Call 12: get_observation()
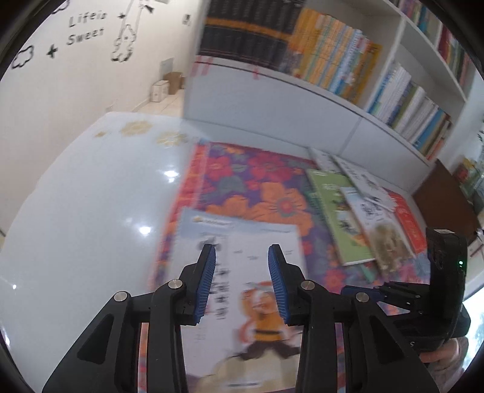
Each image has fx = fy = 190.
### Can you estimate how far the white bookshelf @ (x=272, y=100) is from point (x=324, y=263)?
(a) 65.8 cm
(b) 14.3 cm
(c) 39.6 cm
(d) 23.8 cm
c

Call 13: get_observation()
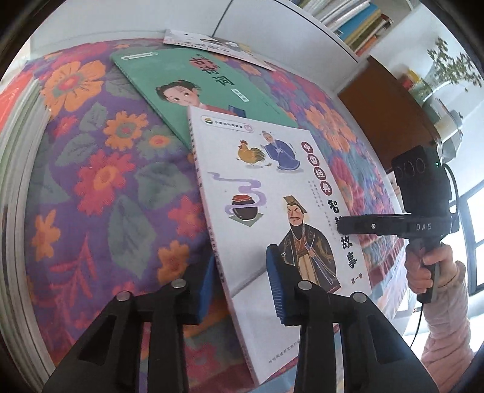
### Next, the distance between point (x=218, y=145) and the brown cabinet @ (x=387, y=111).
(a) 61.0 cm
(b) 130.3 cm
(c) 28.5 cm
a

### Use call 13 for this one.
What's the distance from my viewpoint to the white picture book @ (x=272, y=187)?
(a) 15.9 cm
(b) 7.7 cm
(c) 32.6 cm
a

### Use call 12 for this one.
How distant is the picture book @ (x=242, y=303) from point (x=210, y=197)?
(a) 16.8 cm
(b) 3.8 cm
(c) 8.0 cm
a

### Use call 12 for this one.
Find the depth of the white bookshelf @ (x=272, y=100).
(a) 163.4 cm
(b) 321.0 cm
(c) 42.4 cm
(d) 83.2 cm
c

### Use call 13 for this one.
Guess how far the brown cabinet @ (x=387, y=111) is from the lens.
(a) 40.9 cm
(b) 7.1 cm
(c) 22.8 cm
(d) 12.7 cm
a

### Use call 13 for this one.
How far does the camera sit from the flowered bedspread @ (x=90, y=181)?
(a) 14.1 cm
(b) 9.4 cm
b

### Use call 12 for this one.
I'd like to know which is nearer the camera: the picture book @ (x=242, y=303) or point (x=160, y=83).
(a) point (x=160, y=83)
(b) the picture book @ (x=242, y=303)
b

